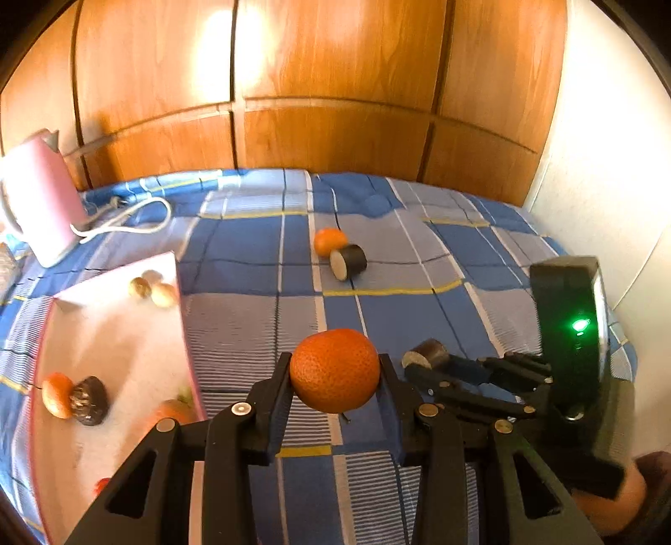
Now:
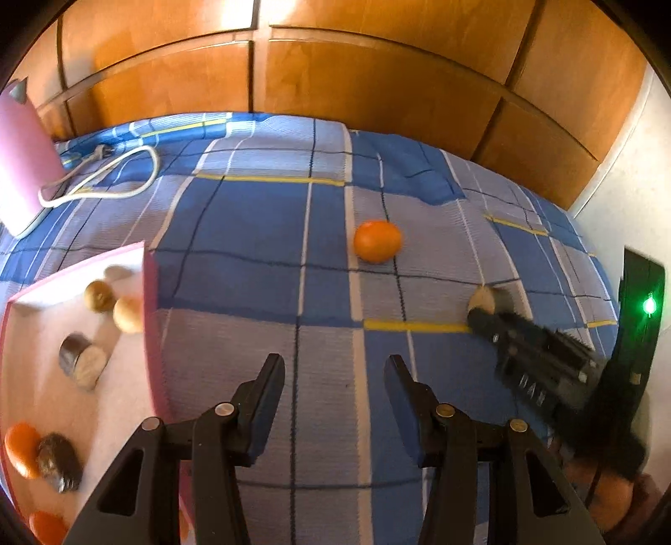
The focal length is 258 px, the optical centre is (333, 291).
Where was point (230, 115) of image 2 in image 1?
[220, 172]
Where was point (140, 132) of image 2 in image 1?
[149, 187]
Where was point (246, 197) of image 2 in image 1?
[239, 228]
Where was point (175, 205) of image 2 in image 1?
[188, 236]
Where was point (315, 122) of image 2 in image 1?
[285, 171]
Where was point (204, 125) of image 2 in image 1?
[200, 180]
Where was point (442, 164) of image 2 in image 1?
[386, 188]
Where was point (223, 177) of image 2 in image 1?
[221, 217]
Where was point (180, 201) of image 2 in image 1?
[191, 233]
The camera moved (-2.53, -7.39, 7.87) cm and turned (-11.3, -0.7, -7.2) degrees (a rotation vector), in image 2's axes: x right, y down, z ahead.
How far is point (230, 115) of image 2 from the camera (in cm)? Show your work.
Match in image 1: (220, 172)
Lens distortion: too large to triangulate
Depth by eye: about 29.3 cm
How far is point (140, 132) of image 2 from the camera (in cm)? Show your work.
Match in image 1: (149, 187)
Lens distortion: too large to triangulate
Depth by eye: about 26.6 cm
